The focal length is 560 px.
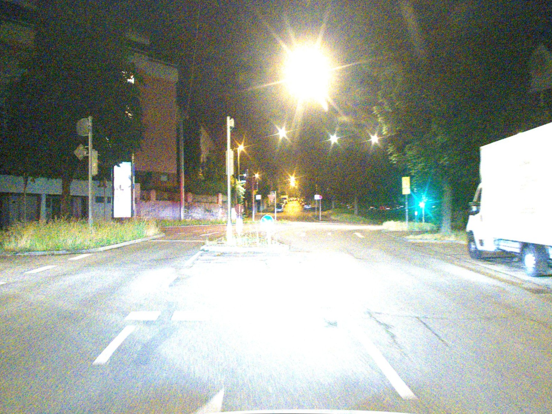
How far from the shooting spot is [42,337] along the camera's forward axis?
21.4 ft

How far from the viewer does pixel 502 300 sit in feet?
29.6

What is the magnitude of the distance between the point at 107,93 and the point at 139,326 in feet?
77.9

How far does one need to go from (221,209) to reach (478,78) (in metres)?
33.8

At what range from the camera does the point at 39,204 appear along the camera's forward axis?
42231 mm

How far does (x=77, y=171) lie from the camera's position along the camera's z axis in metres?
30.4

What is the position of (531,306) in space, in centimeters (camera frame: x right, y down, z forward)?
(395, 147, 857)

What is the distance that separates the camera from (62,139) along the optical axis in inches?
1069

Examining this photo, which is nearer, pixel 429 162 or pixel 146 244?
pixel 146 244

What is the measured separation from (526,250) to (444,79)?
986 centimetres

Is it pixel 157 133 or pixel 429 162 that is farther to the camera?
pixel 157 133

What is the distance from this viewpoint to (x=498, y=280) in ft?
37.0

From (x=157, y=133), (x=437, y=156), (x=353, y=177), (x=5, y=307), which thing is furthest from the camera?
(x=353, y=177)

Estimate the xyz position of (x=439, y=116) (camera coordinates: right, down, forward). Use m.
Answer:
(6.36, -3.35, 21.62)

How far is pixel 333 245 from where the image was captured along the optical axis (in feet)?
69.4

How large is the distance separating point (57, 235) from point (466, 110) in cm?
1515

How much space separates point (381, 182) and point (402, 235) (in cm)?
4815

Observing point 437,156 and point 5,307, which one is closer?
point 5,307

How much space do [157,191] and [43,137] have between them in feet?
65.0

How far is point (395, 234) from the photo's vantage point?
2871cm

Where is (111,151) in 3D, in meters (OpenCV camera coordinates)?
(-9.07, -2.89, 30.90)

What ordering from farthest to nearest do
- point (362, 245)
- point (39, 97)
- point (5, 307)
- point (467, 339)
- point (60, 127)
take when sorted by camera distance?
point (39, 97) → point (60, 127) → point (362, 245) → point (5, 307) → point (467, 339)

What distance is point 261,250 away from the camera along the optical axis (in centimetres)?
1823
